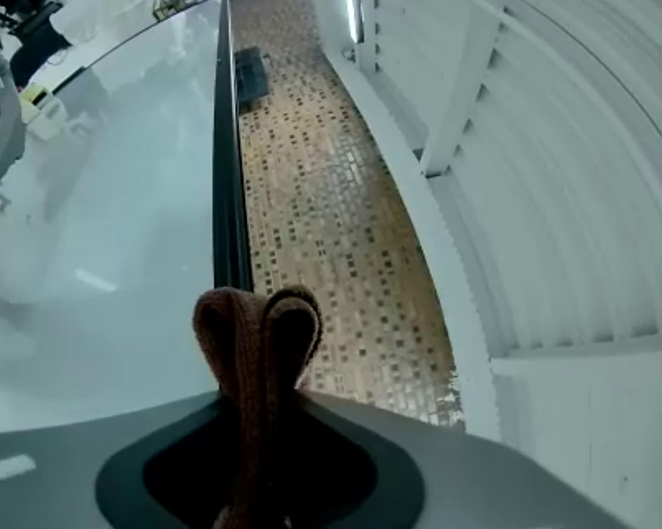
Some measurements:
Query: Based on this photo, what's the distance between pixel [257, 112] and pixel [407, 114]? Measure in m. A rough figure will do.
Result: approx. 1.5 m
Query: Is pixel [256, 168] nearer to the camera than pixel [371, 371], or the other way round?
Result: pixel [371, 371]
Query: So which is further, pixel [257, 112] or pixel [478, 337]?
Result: pixel [257, 112]
